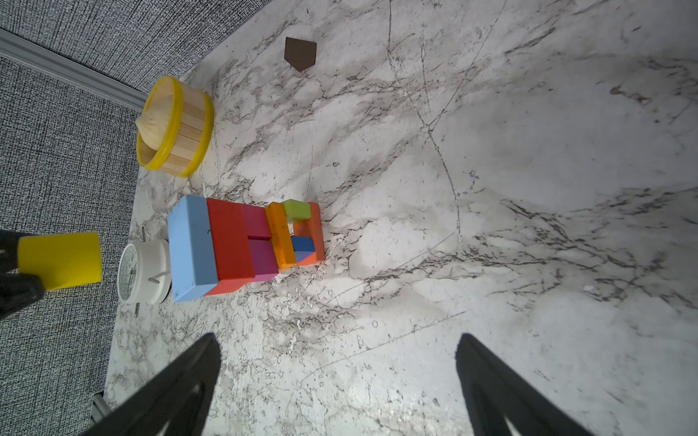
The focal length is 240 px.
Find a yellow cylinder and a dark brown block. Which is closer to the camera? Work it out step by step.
Yellow cylinder: pixel (177, 156), depth ≈ 42.4 cm
Dark brown block: pixel (301, 50), depth ≈ 30.7 cm
Comparison: 30.7 < 42.4
Closer to the camera: dark brown block
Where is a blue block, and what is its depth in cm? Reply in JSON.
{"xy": [192, 259], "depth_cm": 14.8}
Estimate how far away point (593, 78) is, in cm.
15.5
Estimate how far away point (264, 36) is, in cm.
38.9
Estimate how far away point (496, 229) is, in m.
0.174
